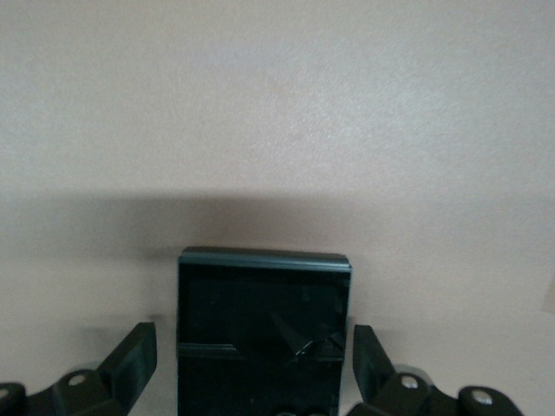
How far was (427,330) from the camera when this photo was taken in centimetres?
15.6

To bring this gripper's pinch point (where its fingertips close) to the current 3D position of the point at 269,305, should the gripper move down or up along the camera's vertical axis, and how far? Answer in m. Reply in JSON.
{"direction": "up", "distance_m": 0.020}

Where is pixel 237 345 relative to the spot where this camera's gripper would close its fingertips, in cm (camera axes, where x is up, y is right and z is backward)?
(0.2, -0.7, 2.2)

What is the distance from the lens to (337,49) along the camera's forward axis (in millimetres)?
143

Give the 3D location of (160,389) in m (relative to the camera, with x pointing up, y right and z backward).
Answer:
(-0.086, -0.056, -0.158)

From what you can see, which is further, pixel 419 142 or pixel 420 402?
pixel 419 142

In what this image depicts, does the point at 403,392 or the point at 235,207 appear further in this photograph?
the point at 235,207

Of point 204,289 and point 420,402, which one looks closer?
point 420,402

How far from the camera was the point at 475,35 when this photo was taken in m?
0.143

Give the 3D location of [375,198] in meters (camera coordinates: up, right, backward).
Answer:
(0.005, 0.043, -0.150)

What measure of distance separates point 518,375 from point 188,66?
0.209 metres

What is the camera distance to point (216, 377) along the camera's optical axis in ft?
0.468

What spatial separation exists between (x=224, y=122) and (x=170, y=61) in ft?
0.113

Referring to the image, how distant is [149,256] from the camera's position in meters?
0.151

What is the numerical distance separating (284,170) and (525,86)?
111mm

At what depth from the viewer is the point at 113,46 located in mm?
142

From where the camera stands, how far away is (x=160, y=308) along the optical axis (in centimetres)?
15.4

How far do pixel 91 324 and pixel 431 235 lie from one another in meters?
0.162

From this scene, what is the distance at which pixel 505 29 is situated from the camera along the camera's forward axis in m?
0.143

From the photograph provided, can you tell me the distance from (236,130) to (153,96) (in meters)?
0.039

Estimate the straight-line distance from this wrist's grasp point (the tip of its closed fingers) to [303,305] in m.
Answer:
0.037

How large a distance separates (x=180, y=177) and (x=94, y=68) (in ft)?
0.194

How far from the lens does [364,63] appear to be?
14.4 centimetres

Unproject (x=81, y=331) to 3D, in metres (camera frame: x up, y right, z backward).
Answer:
(-0.057, -0.092, -0.155)

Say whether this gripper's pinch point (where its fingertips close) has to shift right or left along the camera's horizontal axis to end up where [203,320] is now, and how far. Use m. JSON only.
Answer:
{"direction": "left", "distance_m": 0.021}
